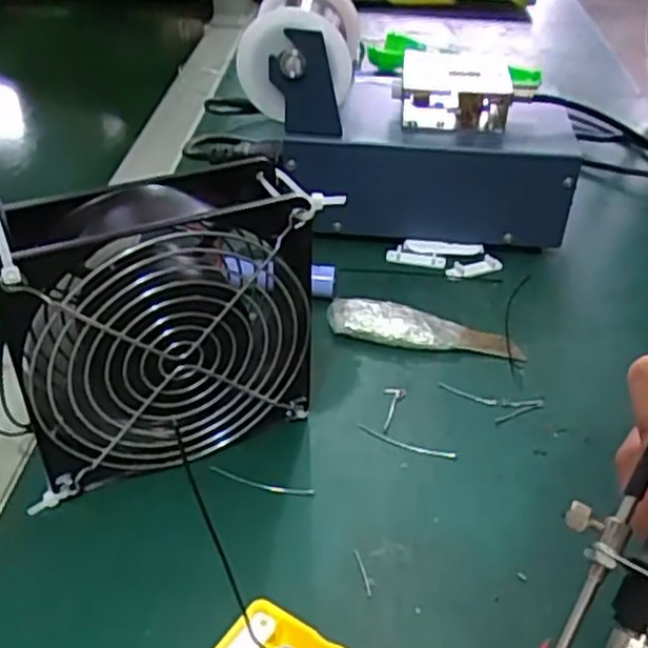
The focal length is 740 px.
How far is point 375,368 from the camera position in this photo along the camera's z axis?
0.39m

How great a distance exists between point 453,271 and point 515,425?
4.98 inches

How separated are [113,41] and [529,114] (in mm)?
735

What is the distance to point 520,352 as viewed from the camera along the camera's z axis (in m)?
0.40

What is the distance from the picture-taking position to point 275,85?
16.90 inches

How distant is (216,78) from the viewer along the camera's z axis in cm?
69.4

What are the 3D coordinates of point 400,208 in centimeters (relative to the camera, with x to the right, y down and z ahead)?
(4.7, -7.2, 46.1)

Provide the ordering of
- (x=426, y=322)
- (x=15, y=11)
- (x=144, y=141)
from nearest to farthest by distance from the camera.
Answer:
1. (x=426, y=322)
2. (x=144, y=141)
3. (x=15, y=11)

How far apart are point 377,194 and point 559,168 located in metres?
0.11

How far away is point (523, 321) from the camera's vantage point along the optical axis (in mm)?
425

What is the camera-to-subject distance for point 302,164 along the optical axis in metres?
0.45

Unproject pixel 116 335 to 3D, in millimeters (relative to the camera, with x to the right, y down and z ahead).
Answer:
(-78, 4, 279)

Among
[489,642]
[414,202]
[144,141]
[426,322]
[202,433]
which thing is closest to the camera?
[489,642]

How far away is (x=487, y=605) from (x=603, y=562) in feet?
0.30

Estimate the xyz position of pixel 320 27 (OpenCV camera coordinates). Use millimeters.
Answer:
(-2, -164, 411)

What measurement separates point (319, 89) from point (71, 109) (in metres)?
0.87

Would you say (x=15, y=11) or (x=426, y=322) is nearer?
(x=426, y=322)

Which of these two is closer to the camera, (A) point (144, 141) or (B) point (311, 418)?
(B) point (311, 418)

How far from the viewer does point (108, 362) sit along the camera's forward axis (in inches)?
11.32

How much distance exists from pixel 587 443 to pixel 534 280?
13.2 centimetres

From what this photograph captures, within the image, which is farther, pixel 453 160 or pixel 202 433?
pixel 453 160

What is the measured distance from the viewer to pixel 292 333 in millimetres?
322

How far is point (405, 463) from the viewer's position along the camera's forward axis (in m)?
0.34
